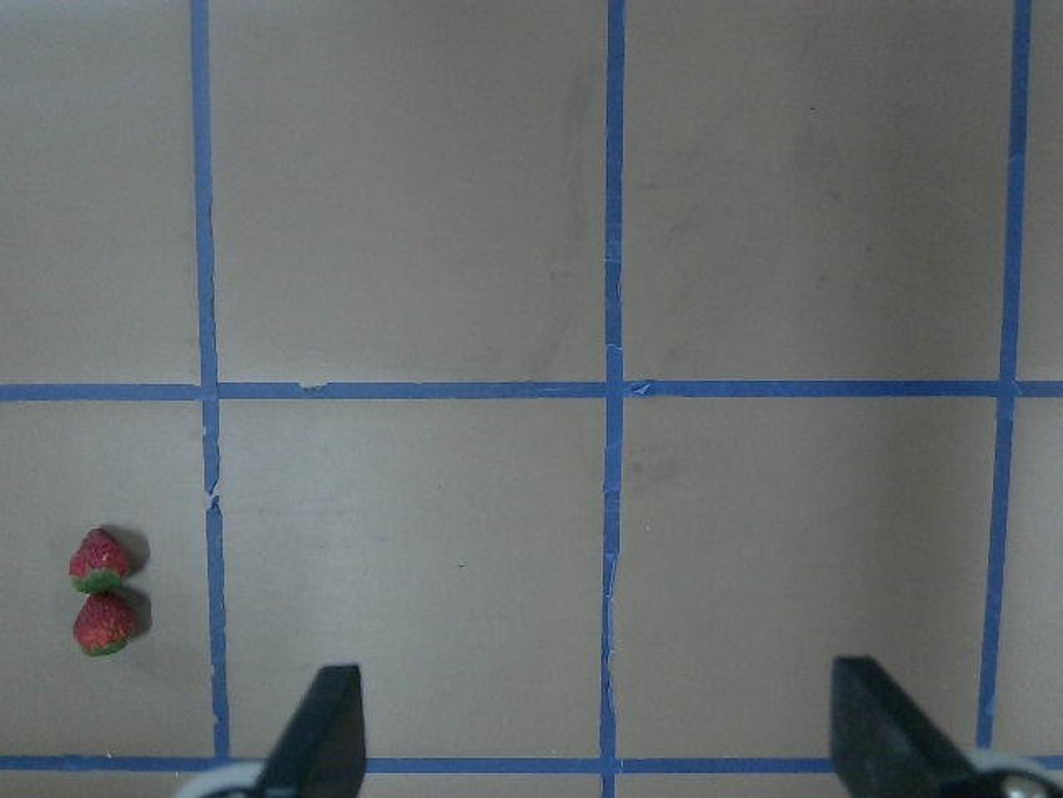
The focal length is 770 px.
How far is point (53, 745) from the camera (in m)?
0.481
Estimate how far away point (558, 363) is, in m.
0.460
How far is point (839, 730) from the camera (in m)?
0.142
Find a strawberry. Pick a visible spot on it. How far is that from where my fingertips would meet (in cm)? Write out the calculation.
Where the fingertips would meet: at (592, 679), depth ≈ 16.0 cm
Strawberry: at (102, 566), depth ≈ 44.9 cm
Ahead = object depth - fingertip depth = 44.9 - 16.0 = 28.9 cm
Right of the fingertips ≈ -26.4 cm
Down from the fingertips ≈ 3.8 cm
Total distance = √(ahead² + right² + down²) = √(28.9² + (-26.4)² + 3.8²) = 39.3 cm
